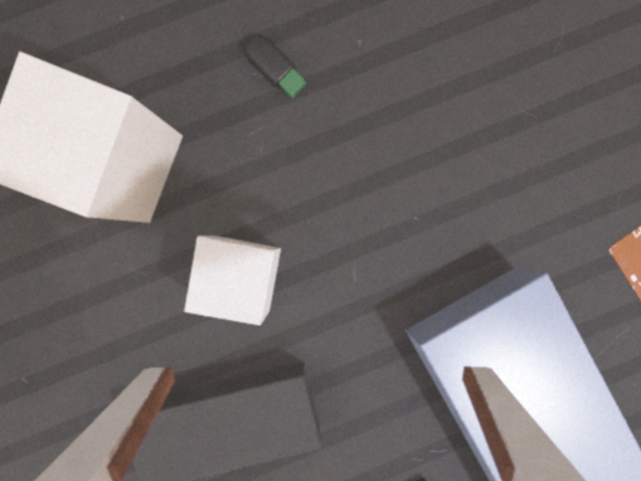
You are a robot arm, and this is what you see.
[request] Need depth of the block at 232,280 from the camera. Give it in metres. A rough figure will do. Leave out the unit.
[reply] 0.22
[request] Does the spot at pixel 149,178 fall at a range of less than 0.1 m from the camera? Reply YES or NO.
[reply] NO
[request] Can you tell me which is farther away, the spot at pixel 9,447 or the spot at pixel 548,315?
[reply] spot at pixel 9,447
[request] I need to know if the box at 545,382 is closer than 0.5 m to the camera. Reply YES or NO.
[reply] YES
